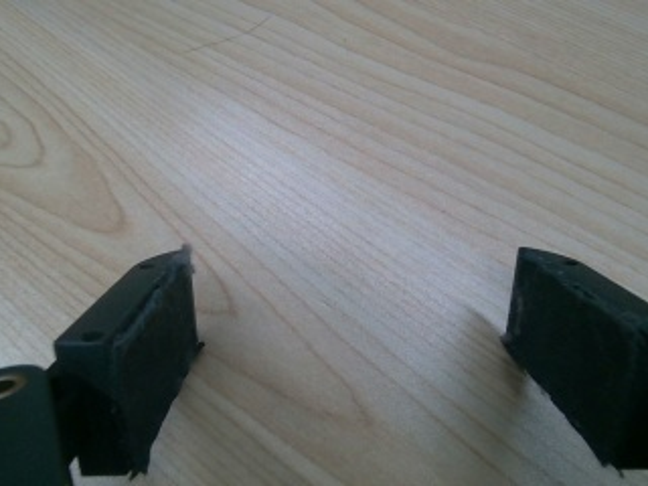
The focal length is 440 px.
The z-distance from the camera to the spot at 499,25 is 16.7 centimetres.
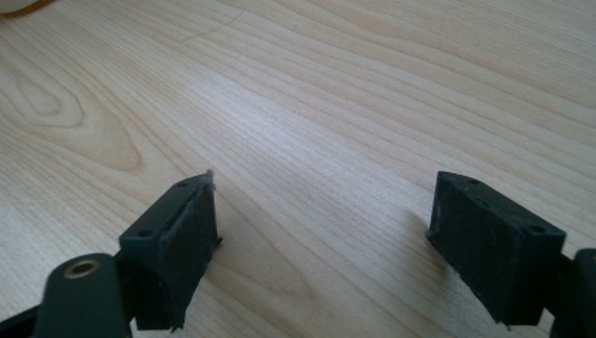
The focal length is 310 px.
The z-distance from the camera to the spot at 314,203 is 11.0 centimetres.
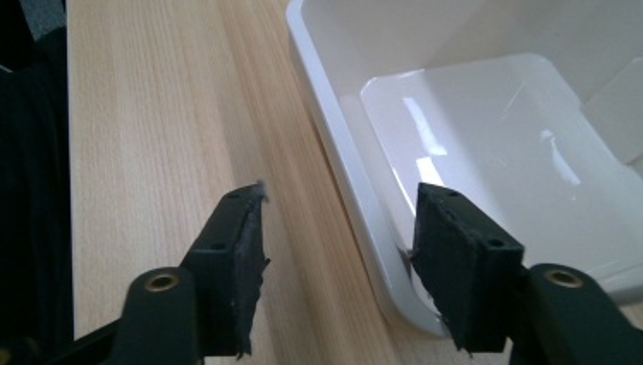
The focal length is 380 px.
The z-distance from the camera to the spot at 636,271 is 16.9 centimetres.
